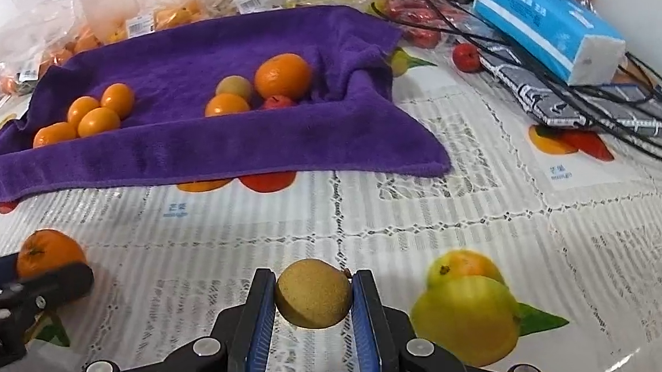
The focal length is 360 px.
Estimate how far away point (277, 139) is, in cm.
20.5
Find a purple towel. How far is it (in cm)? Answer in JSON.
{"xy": [350, 127], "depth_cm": 19.9}
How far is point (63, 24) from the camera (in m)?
0.32
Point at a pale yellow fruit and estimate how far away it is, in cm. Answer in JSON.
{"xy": [314, 291], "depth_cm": 10.5}
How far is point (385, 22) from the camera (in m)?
0.33
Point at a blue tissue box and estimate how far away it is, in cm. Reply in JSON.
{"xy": [558, 30], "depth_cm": 23.2}
